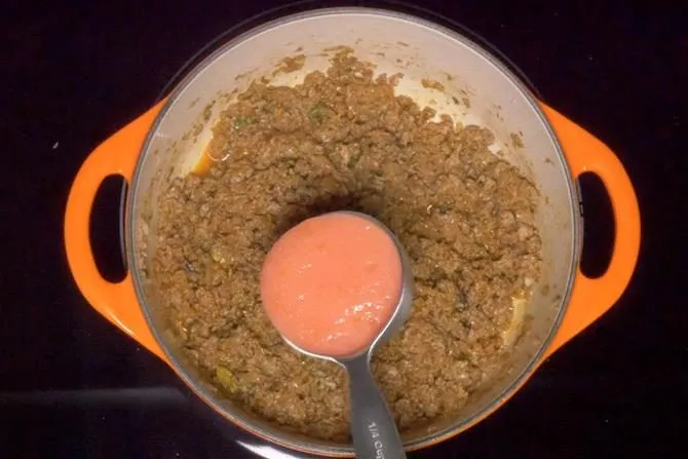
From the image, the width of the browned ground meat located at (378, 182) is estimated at 19 centimetres.
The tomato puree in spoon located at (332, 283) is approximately 6 centimetres in width.
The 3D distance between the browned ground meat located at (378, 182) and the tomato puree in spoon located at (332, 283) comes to 8 centimetres.
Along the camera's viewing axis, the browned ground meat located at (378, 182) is 59 centimetres out.
